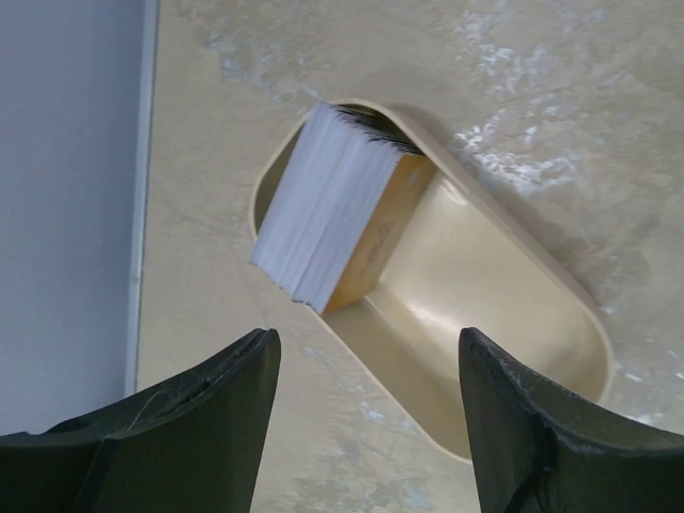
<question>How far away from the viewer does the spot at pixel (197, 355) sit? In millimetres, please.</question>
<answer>342 millimetres</answer>
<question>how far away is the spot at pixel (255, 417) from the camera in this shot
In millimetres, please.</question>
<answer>123 millimetres</answer>
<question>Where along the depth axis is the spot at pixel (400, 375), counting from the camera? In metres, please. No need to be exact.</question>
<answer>0.24 metres</answer>
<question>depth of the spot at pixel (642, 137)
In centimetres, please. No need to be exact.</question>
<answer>19 centimetres</answer>
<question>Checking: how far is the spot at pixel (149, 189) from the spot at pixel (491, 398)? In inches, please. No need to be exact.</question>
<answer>12 inches</answer>
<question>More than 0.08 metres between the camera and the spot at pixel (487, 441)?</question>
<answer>yes</answer>
